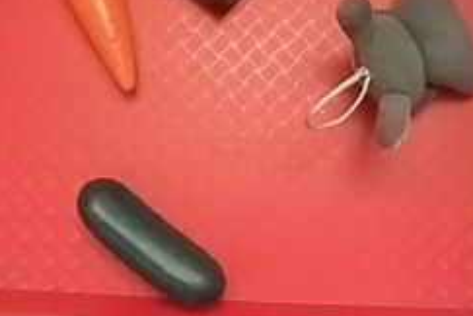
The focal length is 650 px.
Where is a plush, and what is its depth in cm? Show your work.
Position in the image: (415, 47)
Edges: (321, 100), (463, 17)
Span in pixels = √((463 − 321)² + (100 − 17)²) = 164 px
Physical span ≈ 7.2 cm
Depth = focal length × physical span / span in pixels = 650 × 7.2 / 164 = 28.5 cm
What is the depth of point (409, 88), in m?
0.26
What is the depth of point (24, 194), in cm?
30.0
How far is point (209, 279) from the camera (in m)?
0.27
